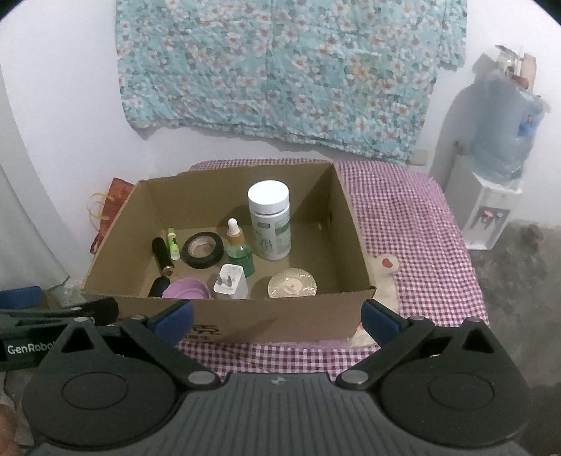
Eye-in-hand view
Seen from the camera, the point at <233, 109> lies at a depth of 0.908 m.
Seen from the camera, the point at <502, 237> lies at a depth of 0.984 m.
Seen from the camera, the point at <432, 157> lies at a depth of 0.941 m.
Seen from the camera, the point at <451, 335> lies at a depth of 0.069 m.
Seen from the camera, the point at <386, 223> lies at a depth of 0.422 m.
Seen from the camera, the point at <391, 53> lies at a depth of 0.670 m.
